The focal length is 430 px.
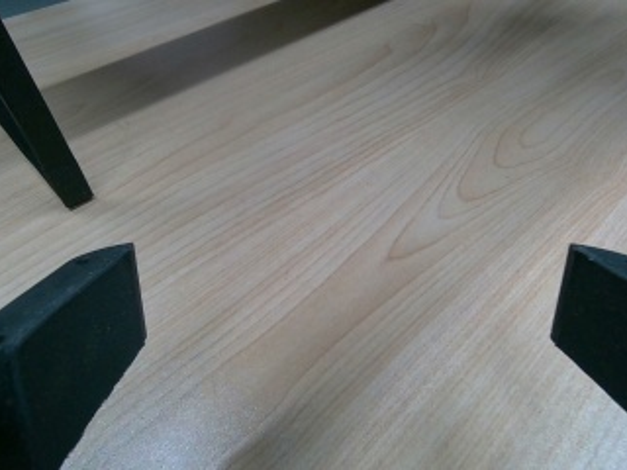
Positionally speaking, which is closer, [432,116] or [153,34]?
[432,116]

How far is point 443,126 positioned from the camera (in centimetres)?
27.2

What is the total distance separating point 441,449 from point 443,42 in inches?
13.47

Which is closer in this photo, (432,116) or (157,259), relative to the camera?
(157,259)

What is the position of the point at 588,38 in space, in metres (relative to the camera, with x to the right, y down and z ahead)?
(0.230, -0.165, 0.359)

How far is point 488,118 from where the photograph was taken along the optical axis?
27.6cm

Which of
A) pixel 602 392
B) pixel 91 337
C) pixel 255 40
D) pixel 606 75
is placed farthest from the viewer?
pixel 255 40

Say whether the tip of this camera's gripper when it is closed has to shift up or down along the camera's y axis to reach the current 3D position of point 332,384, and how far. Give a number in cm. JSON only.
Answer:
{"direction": "down", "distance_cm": 4.6}

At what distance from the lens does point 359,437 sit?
0.453 ft

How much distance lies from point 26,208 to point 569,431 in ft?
0.888

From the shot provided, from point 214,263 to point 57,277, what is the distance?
0.121m

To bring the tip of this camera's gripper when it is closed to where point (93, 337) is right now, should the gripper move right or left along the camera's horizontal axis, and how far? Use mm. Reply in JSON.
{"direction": "left", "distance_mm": 45}

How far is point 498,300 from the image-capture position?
174mm

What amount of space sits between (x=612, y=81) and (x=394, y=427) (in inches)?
11.78

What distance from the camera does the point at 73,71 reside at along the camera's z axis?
0.373 m

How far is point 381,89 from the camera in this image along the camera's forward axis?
0.313 m

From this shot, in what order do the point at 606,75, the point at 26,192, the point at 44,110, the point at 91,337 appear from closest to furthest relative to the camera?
the point at 91,337 < the point at 44,110 < the point at 26,192 < the point at 606,75

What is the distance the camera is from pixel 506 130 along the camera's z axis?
265mm

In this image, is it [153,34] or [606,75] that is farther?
[153,34]

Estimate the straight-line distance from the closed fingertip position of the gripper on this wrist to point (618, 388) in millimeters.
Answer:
64

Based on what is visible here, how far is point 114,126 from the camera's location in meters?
0.294

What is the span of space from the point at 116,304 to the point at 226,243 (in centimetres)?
12.4

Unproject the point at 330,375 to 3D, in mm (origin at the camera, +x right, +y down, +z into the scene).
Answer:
(6, 51, 154)

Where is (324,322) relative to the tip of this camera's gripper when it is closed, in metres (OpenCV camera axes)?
(-0.003, 0.027, 0.057)

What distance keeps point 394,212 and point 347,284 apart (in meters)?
0.052

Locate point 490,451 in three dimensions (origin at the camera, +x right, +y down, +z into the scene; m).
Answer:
(0.055, 0.068, 0.133)

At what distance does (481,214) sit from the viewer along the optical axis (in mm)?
211
